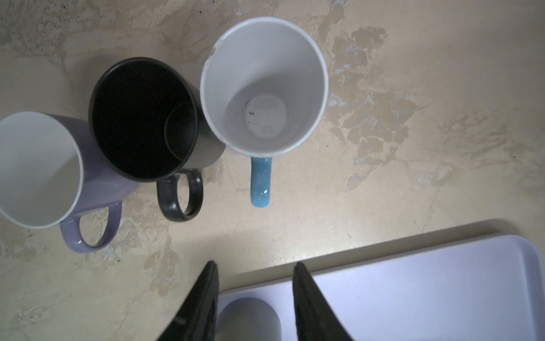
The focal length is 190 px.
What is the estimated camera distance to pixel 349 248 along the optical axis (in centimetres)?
22.8

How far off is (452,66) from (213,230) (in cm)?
32.5

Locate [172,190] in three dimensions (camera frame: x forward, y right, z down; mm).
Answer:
(154, -72, 20)

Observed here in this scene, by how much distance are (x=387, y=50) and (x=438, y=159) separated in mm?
130

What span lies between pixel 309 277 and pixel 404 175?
20.6 cm

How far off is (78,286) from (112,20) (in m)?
0.317

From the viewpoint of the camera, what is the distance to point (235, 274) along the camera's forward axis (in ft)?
0.777

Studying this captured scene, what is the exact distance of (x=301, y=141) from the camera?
121 mm

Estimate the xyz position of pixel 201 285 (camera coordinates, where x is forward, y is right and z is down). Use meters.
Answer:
(0.075, -0.023, 0.044)

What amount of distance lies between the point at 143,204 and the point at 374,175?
281 mm

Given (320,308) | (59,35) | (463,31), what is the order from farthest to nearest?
(59,35), (463,31), (320,308)

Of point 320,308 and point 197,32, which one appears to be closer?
point 320,308

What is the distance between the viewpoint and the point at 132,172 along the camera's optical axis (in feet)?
0.463

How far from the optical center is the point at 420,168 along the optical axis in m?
0.219

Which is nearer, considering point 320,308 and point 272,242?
point 320,308

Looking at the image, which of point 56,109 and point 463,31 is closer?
point 463,31

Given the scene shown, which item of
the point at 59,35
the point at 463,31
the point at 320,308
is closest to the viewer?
the point at 320,308

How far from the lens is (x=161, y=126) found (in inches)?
8.68

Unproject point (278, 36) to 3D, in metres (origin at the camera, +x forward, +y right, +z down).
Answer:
(0.126, 0.011, -0.079)

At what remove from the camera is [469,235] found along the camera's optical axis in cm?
22.0

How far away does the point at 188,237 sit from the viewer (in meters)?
0.237

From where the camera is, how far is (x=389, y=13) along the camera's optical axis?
212 mm

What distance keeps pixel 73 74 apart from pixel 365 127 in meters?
0.356
